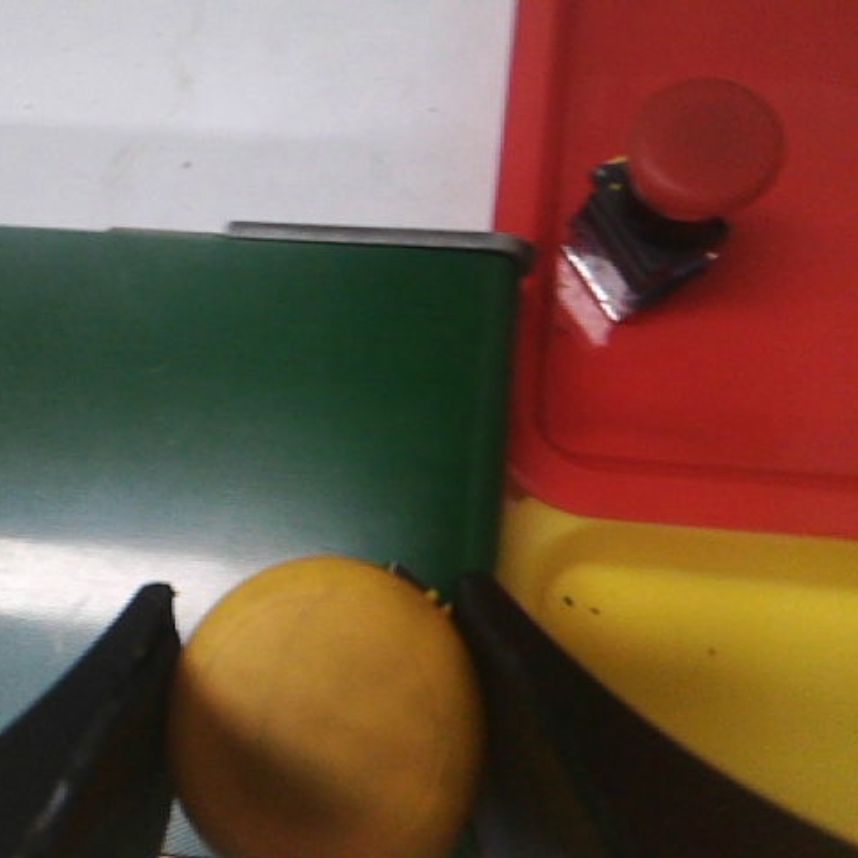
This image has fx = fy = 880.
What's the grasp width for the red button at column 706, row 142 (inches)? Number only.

1.4

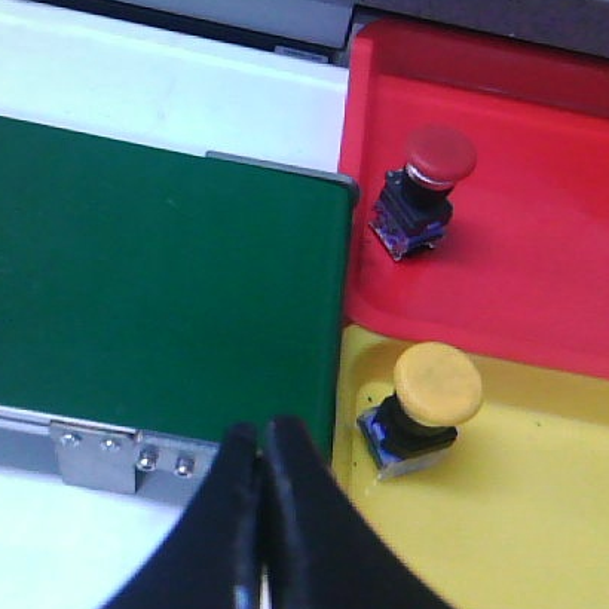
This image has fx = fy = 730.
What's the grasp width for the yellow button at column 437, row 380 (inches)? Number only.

1.4

